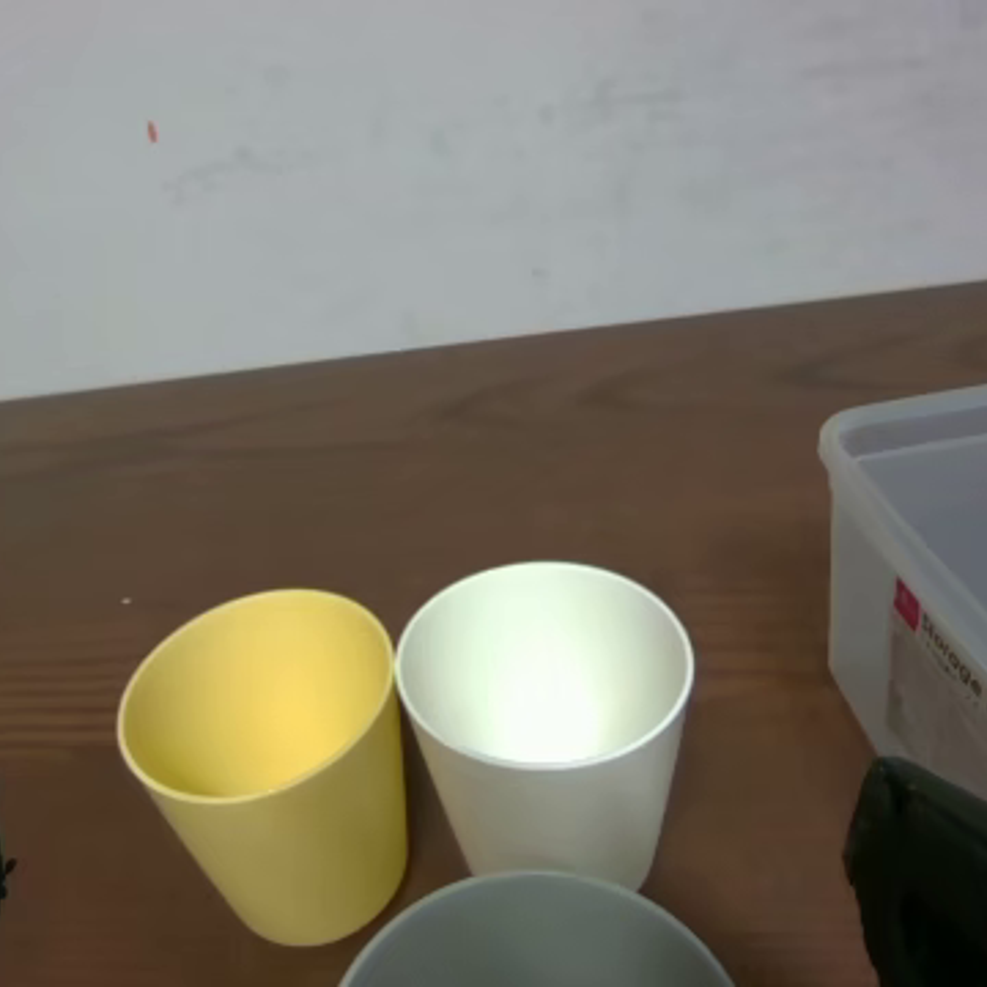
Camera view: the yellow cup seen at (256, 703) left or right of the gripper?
left
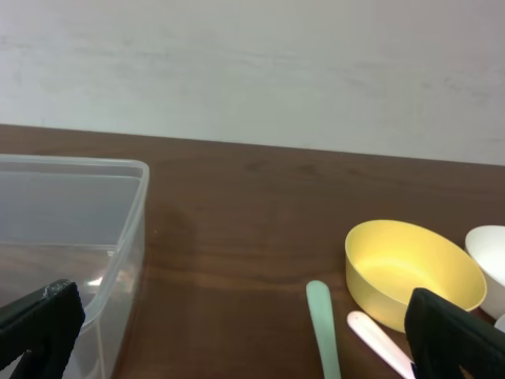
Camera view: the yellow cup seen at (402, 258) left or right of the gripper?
right
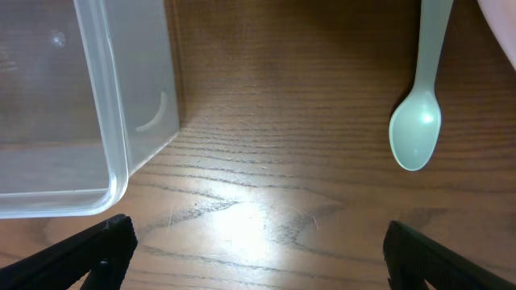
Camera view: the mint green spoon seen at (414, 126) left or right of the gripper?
right
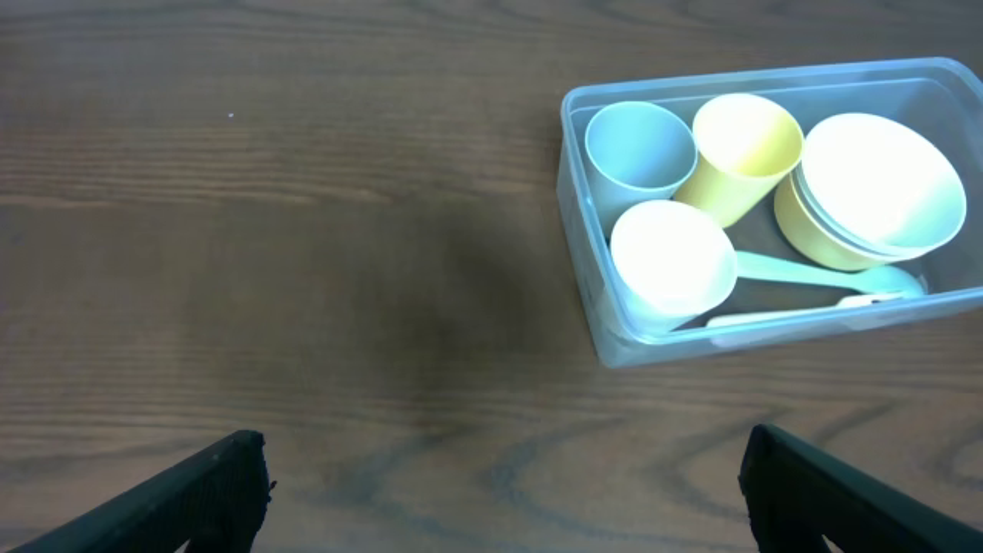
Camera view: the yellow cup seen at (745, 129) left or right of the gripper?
right
